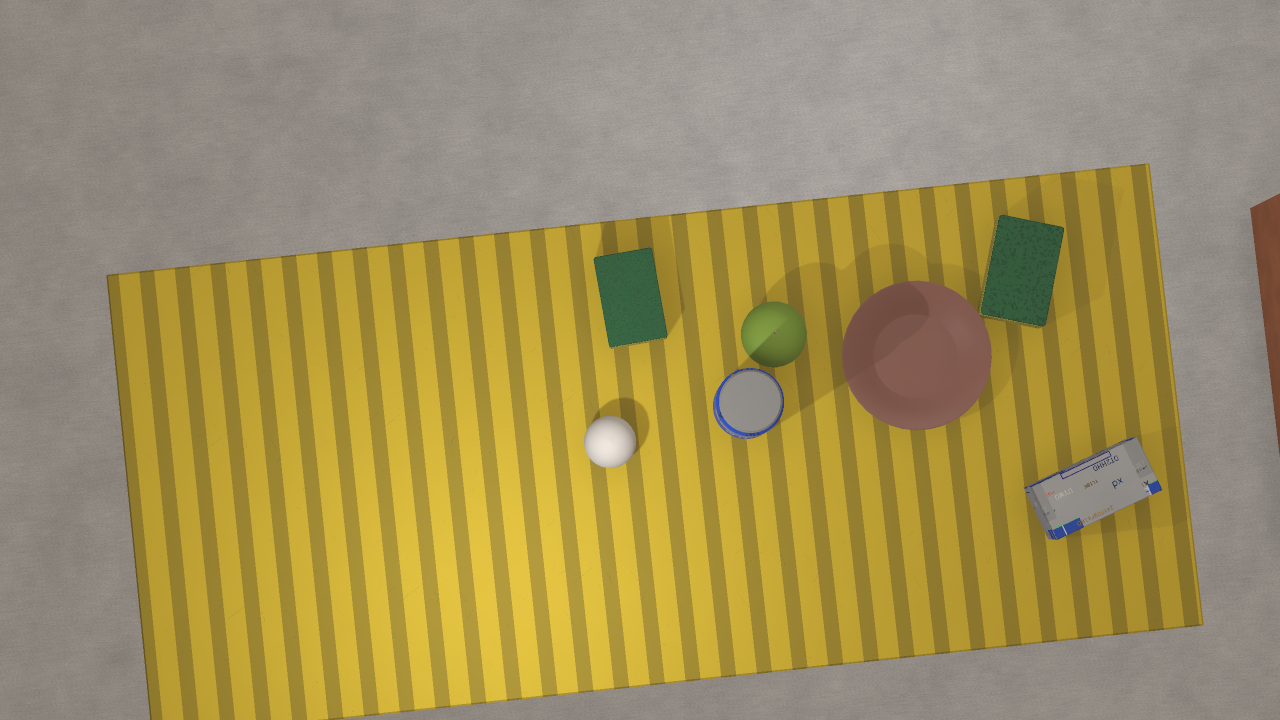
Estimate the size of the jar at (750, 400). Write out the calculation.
True span ~ 7.5 cm
Opposite edges: (723, 429), (773, 378)
Apparent span = sqrt((773 - 723)**2 + (429 - 378)**2) = 71 px
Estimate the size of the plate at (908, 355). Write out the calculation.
True span ~ 16.2 cm
Opposite edges: (842, 355), (991, 355)
Apparent span = 991 - 842 = 149 px
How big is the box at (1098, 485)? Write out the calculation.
True span ~ 13.2 cm
Opposite edges: (1037, 515), (1148, 462)
Apparent span = sqrt((1148 - 1037)**2 + (515 - 462)**2) = 123 px
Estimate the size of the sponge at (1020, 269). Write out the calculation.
True span ~ 11.2 cm
Opposite edges: (1010, 322), (1030, 220)
Apparent span = sqrt((1030 - 1010)**2 + (322 - 220)**2) = 104 px
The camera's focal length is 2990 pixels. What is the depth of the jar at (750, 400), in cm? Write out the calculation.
Depth = focal length * true span / apparent span = 2990 * 7.5 / 71 = 315.8 cm
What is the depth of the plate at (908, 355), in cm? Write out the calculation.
Depth = focal length * true span / apparent span = 2990 * 16.2 / 149 = 325.1 cm
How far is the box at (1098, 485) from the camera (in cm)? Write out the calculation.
Depth = focal length * true span / apparent span = 2990 * 13.2 / 123 = 320.9 cm
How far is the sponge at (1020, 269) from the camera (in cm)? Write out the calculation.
Depth = focal length * true span / apparent span = 2990 * 11.2 / 104 = 322.0 cm
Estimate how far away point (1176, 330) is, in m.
4.157
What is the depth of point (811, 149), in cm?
416.9
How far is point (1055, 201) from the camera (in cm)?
328.4
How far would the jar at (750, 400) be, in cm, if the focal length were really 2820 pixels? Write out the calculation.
Depth = focal length * true span / apparent span = 2820 * 7.5 / 71 = 297.9 cm
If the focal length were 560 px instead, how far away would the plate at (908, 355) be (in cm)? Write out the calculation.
Depth = focal length * true span / apparent span = 560 * 16.2 / 149 = 60.9 cm
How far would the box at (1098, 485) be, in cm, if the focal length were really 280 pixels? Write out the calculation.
Depth = focal length * true span / apparent span = 280 * 13.2 / 123 = 30.0 cm
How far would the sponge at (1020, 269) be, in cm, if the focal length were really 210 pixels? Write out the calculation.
Depth = focal length * true span / apparent span = 210 * 11.2 / 104 = 22.6 cm
